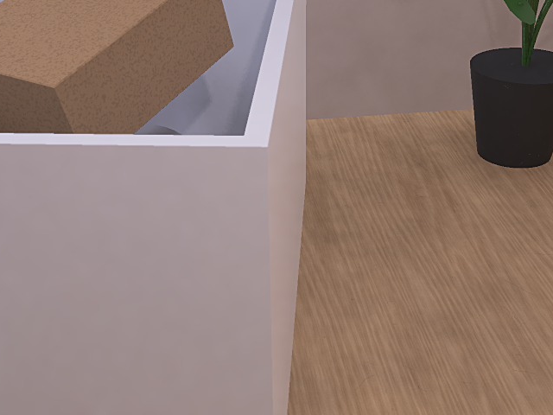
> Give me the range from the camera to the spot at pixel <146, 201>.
34.3 cm
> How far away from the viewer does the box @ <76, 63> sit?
49.6 cm
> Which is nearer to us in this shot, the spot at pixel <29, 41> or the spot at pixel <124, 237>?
The spot at pixel <124, 237>
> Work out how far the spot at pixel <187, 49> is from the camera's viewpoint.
56.2 cm
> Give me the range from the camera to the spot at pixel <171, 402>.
39.2 cm
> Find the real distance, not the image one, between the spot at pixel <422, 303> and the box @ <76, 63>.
29.0 cm
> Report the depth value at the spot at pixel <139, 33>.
52.4 cm
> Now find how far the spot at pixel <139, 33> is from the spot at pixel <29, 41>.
6.9 cm
